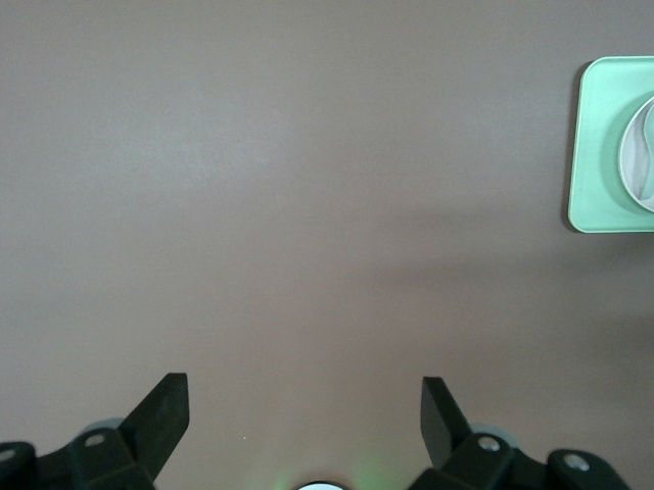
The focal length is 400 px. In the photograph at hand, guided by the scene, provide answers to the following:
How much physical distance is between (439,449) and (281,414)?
2.025 feet

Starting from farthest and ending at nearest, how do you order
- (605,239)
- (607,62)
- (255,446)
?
(255,446) > (605,239) > (607,62)

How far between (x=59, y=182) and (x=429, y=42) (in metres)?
0.61

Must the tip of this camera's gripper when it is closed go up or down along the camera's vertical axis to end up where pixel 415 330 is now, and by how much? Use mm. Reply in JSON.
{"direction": "down", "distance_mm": 73}

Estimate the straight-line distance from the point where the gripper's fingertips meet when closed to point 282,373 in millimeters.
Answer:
534

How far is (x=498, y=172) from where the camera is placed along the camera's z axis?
624mm

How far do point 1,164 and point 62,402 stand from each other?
40.4cm

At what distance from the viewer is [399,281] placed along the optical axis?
64.9 centimetres

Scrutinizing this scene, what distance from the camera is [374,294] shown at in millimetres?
652

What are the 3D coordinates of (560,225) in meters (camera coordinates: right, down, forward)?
(0.374, -0.040, 0.639)

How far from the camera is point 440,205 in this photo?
0.63m

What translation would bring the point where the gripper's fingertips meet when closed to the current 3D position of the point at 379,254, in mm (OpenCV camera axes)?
(90, -54, 478)

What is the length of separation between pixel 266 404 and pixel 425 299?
32.7 centimetres

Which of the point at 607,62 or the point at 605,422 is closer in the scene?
the point at 607,62

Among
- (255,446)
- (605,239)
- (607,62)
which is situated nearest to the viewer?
(607,62)

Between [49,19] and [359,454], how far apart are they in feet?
2.79

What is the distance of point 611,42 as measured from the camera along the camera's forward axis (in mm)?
595

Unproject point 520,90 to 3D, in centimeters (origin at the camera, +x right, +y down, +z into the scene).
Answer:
(29.3, -24.5, 60.4)

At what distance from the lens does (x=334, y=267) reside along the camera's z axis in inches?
25.36

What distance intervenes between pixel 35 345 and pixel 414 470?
688 mm

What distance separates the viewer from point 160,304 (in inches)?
25.59

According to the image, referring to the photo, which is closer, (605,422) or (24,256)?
(24,256)

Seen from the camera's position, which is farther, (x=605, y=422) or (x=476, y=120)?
(x=605, y=422)

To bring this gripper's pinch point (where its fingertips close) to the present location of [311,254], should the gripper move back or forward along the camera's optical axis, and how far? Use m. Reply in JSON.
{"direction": "forward", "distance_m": 0.476}

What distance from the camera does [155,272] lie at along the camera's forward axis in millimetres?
642

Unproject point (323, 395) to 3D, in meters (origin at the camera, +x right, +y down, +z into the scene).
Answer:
(-0.012, 0.252, 0.680)

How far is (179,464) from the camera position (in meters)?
0.70
